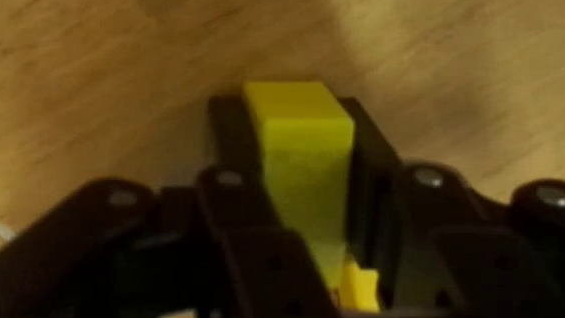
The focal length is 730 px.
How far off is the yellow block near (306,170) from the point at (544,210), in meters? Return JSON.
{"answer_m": 0.043}
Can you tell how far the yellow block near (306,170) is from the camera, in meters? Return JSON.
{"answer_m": 0.149}
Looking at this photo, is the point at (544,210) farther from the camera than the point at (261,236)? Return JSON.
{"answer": true}
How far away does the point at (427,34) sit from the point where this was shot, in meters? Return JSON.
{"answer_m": 0.172}
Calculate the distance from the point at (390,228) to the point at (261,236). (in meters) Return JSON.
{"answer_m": 0.041}
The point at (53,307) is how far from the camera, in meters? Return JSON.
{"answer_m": 0.095}
